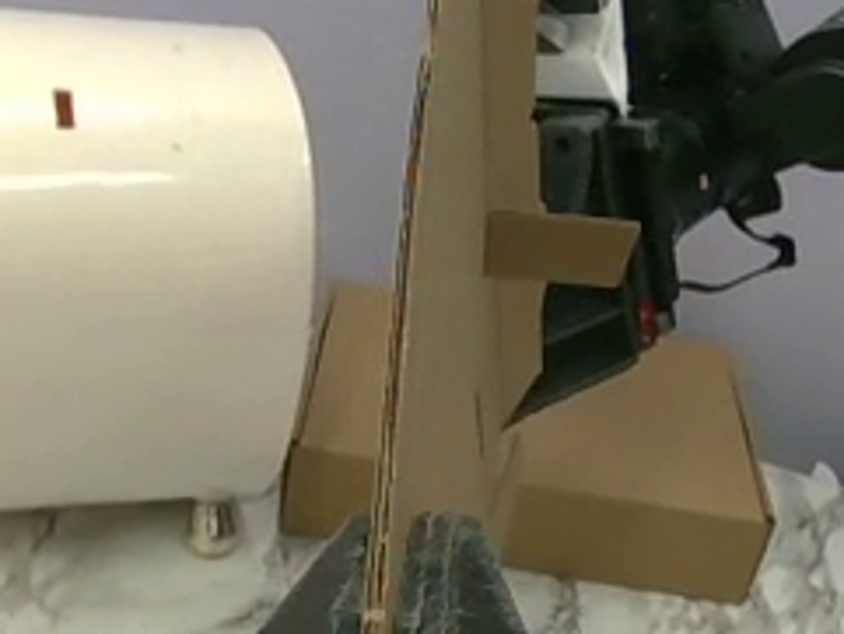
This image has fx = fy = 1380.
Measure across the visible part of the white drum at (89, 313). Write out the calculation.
Actual size ≈ 22.6 cm
Edges: (89, 19), (89, 502)
Size in the image = 502 - 19 = 483 px
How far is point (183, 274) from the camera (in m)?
0.595
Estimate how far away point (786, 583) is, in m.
0.794
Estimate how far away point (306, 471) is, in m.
0.726
